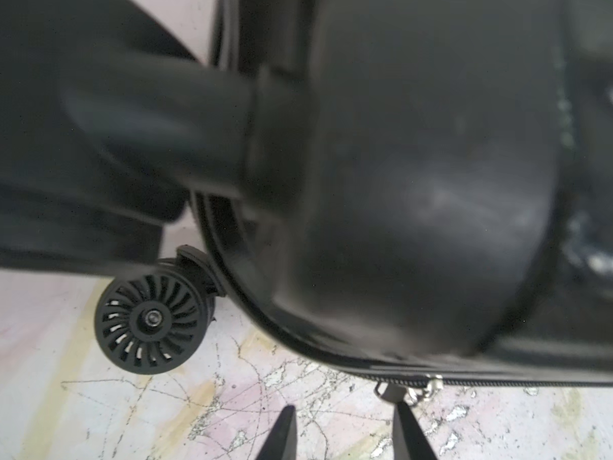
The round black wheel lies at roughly 17.1 cm from the camera.
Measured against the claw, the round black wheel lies left.
